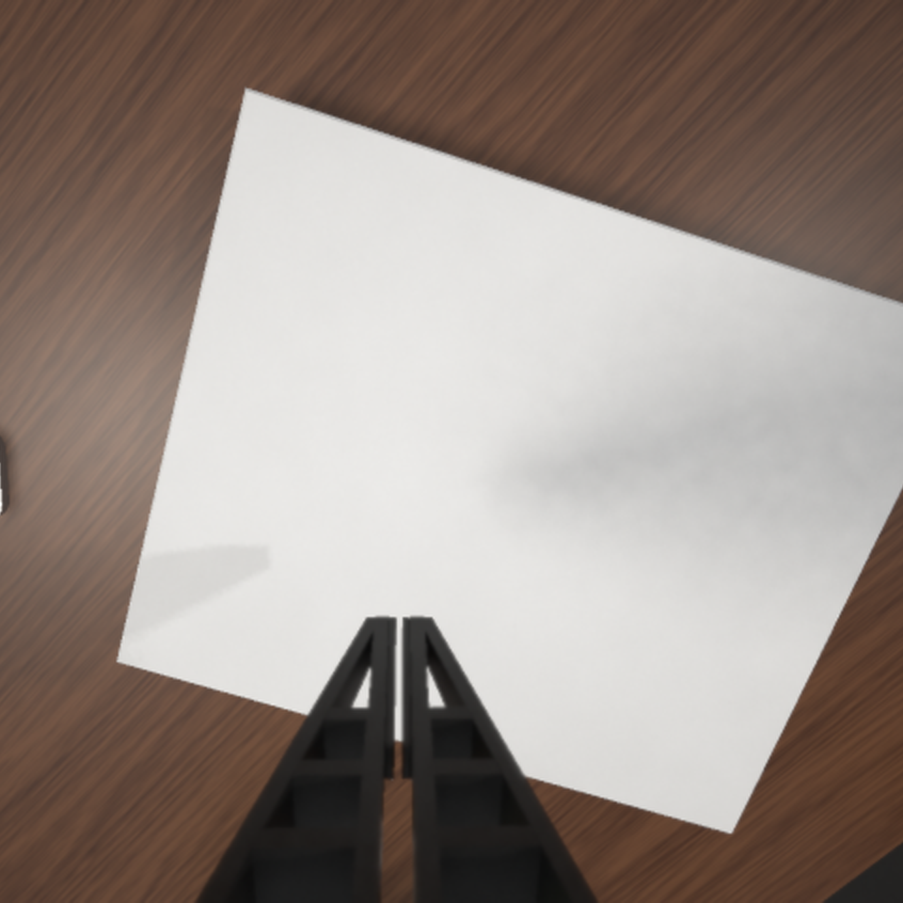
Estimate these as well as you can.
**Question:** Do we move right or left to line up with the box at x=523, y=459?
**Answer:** right

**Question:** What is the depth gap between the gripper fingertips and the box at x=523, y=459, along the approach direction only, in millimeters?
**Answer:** 55

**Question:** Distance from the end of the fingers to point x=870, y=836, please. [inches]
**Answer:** 8.1

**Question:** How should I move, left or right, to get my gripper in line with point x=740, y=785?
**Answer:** right

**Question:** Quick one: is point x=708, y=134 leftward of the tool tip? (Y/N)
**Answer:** N.

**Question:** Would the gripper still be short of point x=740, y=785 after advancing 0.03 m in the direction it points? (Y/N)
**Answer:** Y.

